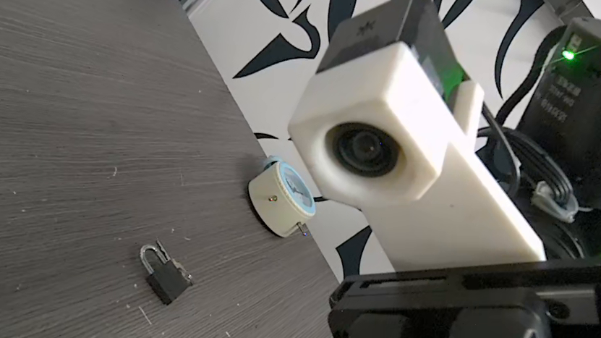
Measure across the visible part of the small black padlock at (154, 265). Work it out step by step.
Physical size ≈ 5.1 cm
Edges: (140, 249), (180, 294)
Size in the image = √((180 - 140)² + (294 - 249)²) = 60 px
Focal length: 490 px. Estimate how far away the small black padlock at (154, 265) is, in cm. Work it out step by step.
Distance = focal length × physical size / size in the image = 490 × 5.1 / 60 = 41.6 cm
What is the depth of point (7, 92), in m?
0.393
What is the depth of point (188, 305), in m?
0.439
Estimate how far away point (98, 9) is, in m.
0.573
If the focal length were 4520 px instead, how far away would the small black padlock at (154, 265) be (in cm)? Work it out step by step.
Distance = focal length × physical size / size in the image = 4520 × 5.1 / 60 = 384.2 cm
